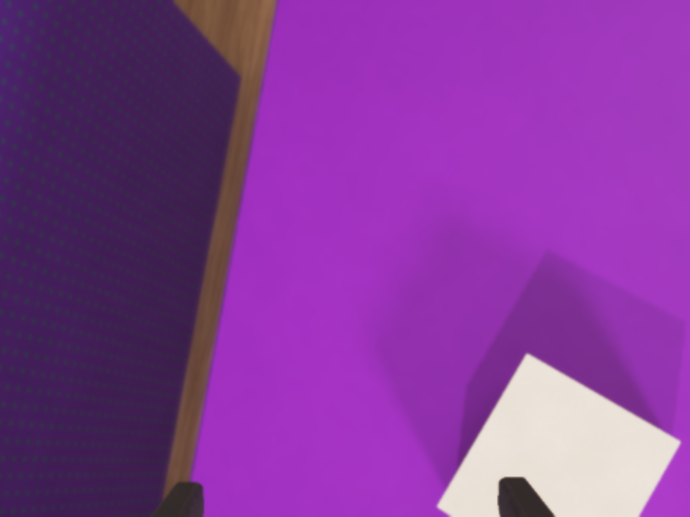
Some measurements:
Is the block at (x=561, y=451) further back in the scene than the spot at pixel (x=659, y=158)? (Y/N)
N
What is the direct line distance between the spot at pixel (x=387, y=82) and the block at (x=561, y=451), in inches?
~7.0 in
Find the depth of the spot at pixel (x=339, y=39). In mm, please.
Estimated at 393 mm.
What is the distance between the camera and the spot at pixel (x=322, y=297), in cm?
The spot at pixel (x=322, y=297) sits about 36.6 cm away.
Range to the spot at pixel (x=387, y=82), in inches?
It's roughly 15.0 in from the lens.
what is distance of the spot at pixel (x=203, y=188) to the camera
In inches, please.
It's about 44.7 in away.
